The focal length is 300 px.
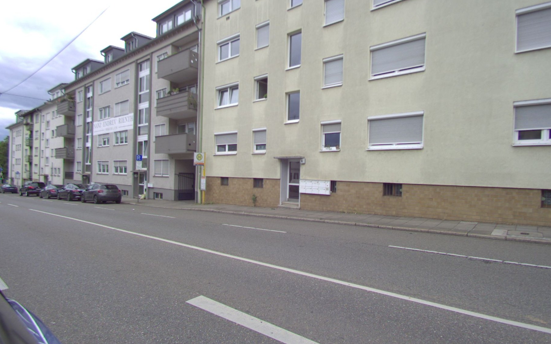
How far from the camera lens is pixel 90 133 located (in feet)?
109

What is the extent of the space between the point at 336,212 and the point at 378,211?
198cm

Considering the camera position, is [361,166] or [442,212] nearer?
[442,212]

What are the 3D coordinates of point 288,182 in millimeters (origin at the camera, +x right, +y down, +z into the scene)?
(714, 533, 16061)

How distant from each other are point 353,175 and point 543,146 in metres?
6.30

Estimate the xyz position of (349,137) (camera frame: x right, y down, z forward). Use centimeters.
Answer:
(328, -148, 1340)

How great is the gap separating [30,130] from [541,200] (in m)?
63.9

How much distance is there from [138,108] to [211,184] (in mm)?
12514

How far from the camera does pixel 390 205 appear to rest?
12200 millimetres

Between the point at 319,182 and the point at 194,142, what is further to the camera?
the point at 194,142

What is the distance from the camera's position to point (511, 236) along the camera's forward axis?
8.02m

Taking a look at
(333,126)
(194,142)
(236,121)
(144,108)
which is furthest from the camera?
(144,108)

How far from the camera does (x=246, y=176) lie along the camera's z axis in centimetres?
1750

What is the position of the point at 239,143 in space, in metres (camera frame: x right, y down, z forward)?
(-2.12, -1.66, 18.00)

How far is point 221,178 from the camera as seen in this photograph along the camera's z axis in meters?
19.2

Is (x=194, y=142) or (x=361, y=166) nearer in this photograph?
(x=361, y=166)

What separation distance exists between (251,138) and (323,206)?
5917mm

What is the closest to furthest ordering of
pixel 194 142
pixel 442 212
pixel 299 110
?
pixel 442 212 → pixel 299 110 → pixel 194 142

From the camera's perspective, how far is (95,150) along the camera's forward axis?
32.7m

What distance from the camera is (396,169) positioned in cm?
1205

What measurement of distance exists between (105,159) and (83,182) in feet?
22.0

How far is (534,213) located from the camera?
935 centimetres

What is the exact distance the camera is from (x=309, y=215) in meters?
13.4
